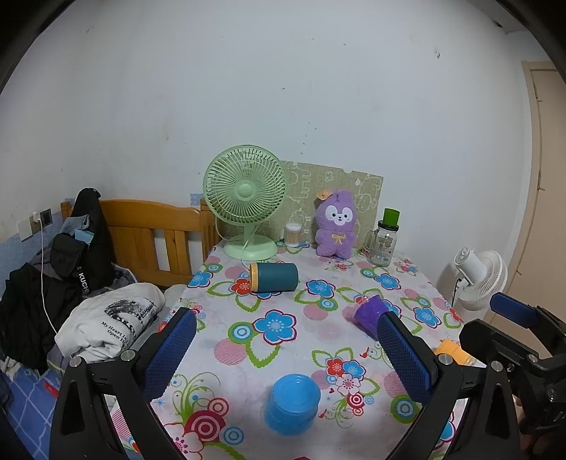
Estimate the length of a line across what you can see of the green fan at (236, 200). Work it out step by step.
Real size ≈ 20.0 cm
Opposite edges: (204, 195), (278, 207)
Size in the image = √((278 - 204)² + (207 - 195)²) = 75 px
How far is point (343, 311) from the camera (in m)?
0.46
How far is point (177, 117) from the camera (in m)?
0.61
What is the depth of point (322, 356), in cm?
33.6
